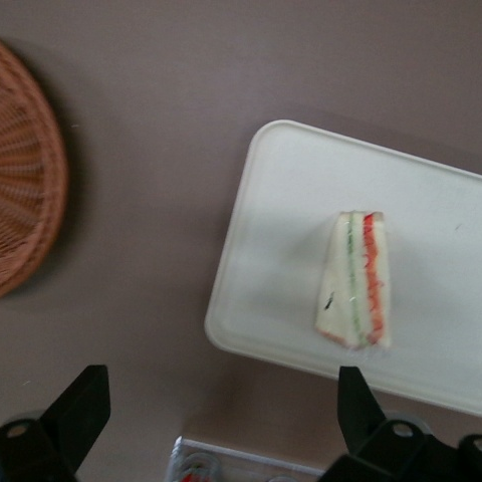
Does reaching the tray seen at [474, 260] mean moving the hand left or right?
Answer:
right
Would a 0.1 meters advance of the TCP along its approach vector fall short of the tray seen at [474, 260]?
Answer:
yes
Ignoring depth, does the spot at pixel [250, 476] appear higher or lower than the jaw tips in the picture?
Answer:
lower
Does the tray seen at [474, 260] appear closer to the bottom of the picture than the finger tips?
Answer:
no
